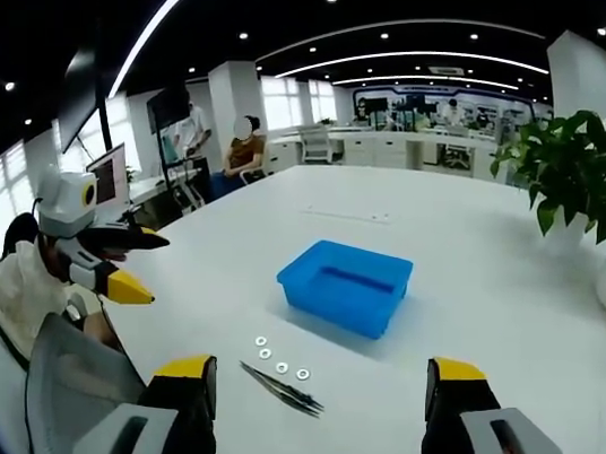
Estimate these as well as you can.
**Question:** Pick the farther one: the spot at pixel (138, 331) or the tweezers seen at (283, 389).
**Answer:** The spot at pixel (138, 331) is deeper.

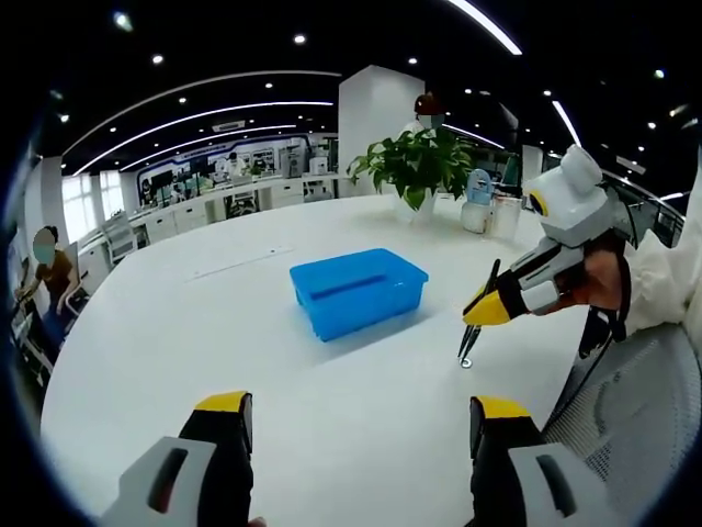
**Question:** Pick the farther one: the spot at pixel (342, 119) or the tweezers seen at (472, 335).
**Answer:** The spot at pixel (342, 119) is deeper.

